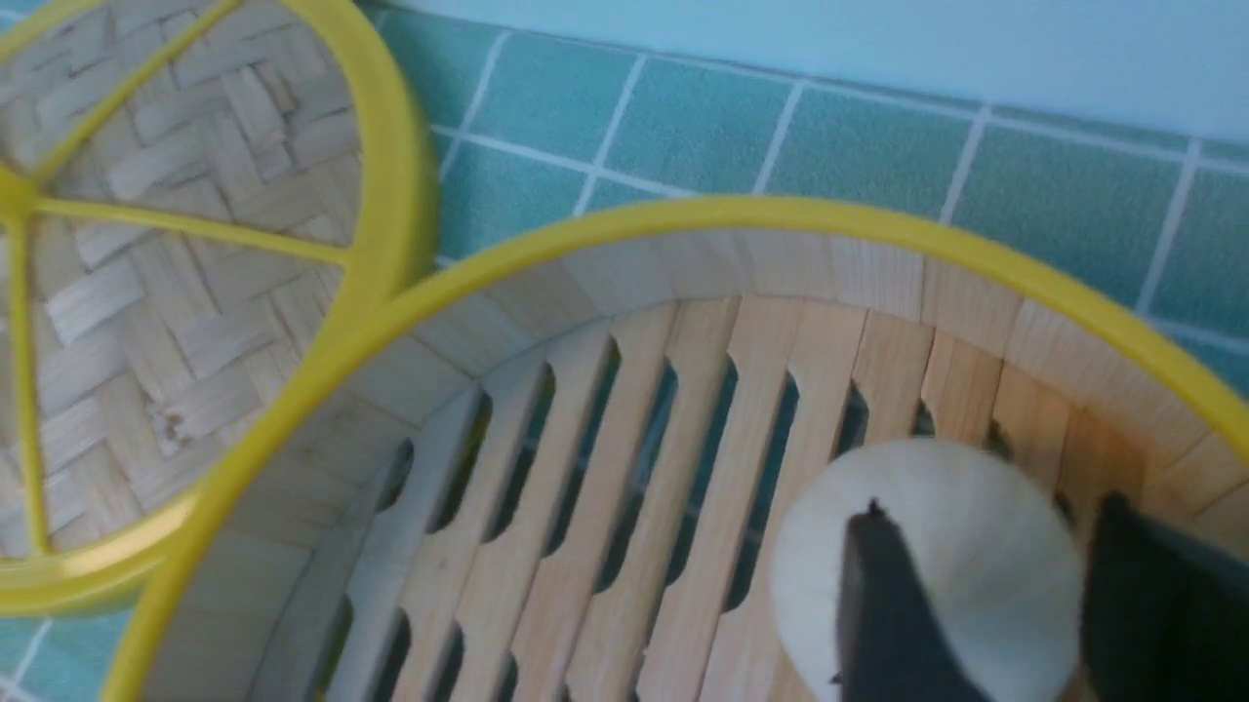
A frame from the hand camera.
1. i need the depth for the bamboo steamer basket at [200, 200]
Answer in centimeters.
24.1
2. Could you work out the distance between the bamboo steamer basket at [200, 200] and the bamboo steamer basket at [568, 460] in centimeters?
13.0
